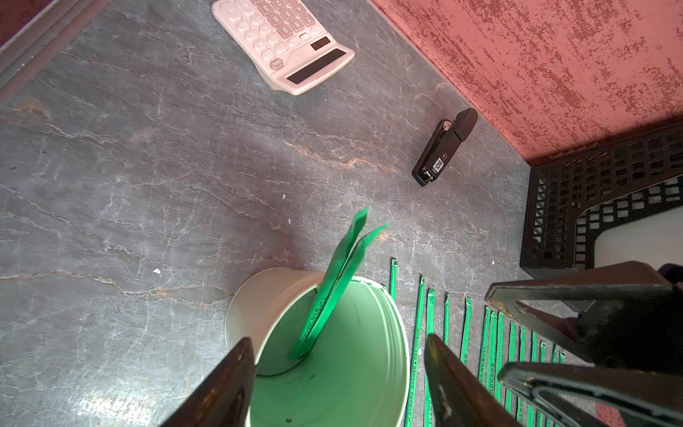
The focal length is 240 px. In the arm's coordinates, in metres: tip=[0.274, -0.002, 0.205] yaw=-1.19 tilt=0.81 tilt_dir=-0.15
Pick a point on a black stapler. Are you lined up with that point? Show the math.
Black stapler: at (451, 132)
Going straight down, the gripper lands at: (255, 295)
Error right in the image ≈ 0.290 m
Error up in the image ≈ 0.231 m
Image right, in the arm's axes = (cos(yaw), sin(yaw)) = (cos(-1.19), sin(-1.19)) = (0.372, -0.928)
Image up, in the arm's axes = (-sin(yaw), cos(yaw)) = (0.928, 0.372)
Move = error right × image right + error up × image up = 0.290 × (0.372, -0.928) + 0.231 × (0.928, 0.372) = (0.322, -0.183) m
New position = tip + move = (0.274, -0.002) + (0.322, -0.183) = (0.596, -0.185) m
Length of the move = √(0.322² + (-0.183)²) = 0.370 m
Lined up (within 0.02 m)? 0.370 ≥ 0.02, so no
